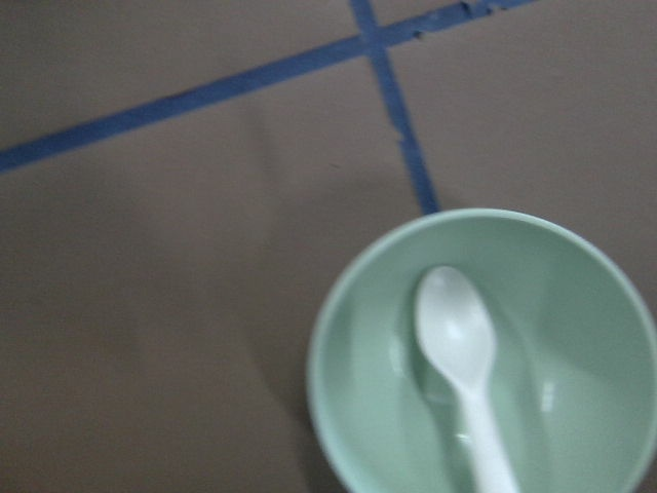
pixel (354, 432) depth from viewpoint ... 20.3 centimetres
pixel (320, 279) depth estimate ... 23.0 centimetres
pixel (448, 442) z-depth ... 22.2 centimetres
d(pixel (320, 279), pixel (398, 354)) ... 5.1 centimetres
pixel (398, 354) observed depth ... 22.4 centimetres
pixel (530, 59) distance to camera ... 22.5 centimetres
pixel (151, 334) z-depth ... 22.9 centimetres
